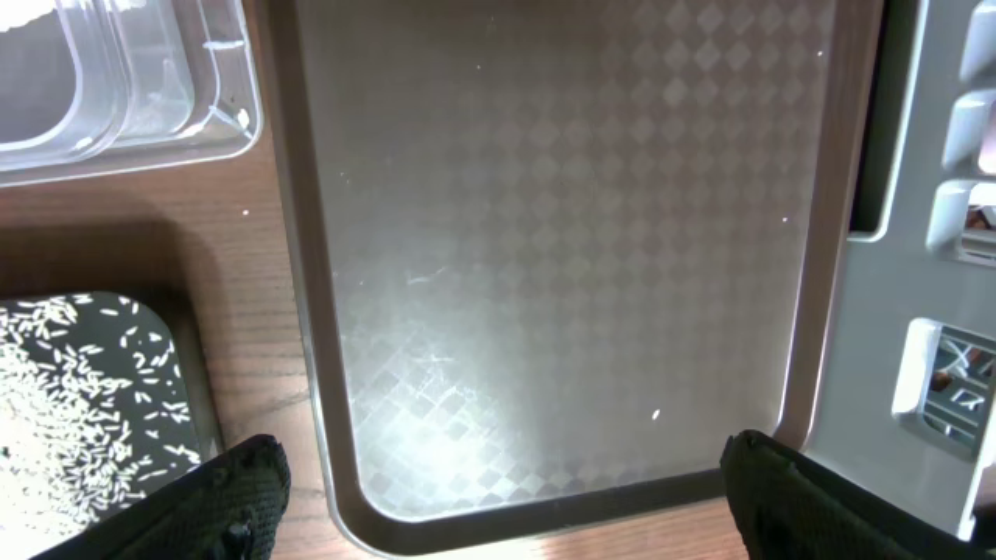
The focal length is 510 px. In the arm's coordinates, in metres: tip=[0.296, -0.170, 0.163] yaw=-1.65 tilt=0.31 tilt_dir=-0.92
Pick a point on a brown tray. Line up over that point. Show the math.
Brown tray: pixel (568, 164)
Spot straight below the gripper: (421, 266)
Offset right in the image ≈ 0.075 m
Offset up in the image ≈ 0.051 m
Image right, in the arm's axes = (cos(yaw), sin(yaw)) = (cos(-1.65), sin(-1.65)) = (-0.079, -0.997)
Image up, in the arm's axes = (-sin(yaw), cos(yaw)) = (0.997, -0.079)
Move = offset right × image right + offset up × image up = 0.075 × (-0.079, -0.997) + 0.051 × (0.997, -0.079) = (0.045, -0.079) m
Goal = tip + move = (0.296, -0.170) + (0.045, -0.079) = (0.341, -0.249) m
Length of the move = √(0.045² + (-0.079)²) = 0.091 m
Lined up already (within 0.02 m)? 0.091 ≥ 0.02, so no
